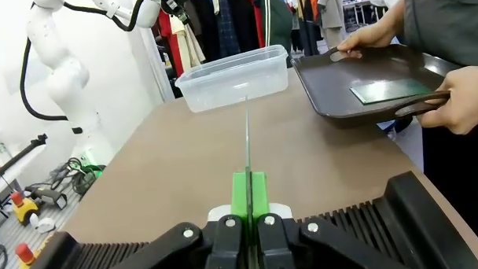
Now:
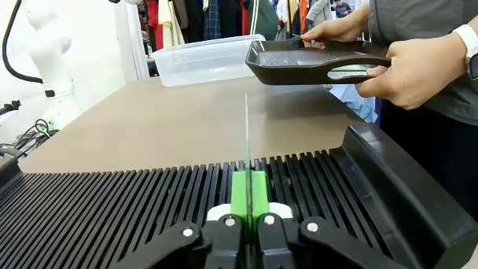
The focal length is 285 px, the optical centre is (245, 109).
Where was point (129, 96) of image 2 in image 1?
[159, 127]
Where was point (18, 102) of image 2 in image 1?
[44, 136]
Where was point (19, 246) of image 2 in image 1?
out of view
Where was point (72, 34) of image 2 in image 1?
[87, 56]
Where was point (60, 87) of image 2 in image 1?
[87, 123]
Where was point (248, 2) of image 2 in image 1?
[259, 0]
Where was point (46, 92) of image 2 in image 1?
[73, 129]
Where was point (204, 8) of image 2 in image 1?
[216, 12]
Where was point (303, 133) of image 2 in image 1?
[343, 172]
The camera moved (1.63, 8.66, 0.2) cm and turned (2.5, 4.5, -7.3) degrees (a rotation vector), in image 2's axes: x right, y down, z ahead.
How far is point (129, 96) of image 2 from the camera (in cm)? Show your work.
In image 1: (159, 127)
Lens distortion: too large to triangulate
Estimated depth ≈ 75.7 cm
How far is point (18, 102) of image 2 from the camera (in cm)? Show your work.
In image 1: (44, 136)
Lens distortion: too large to triangulate
Estimated depth ≈ 110.9 cm
